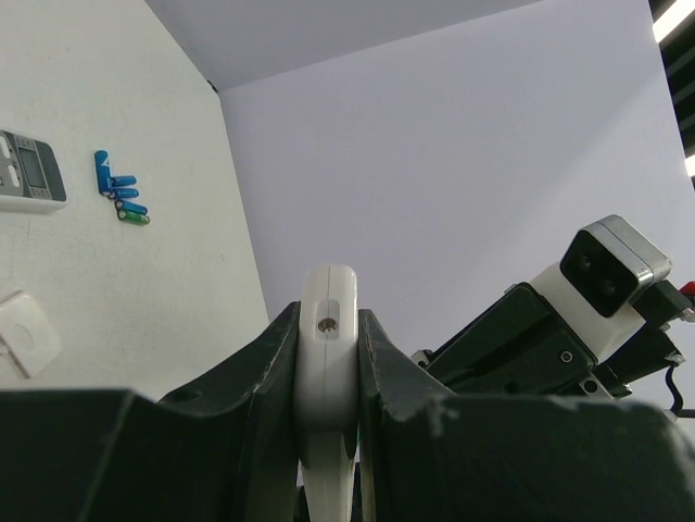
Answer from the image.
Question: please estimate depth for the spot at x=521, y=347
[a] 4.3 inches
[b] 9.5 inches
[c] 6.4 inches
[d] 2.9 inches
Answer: b

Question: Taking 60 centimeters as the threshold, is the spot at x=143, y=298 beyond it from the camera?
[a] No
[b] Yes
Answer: a

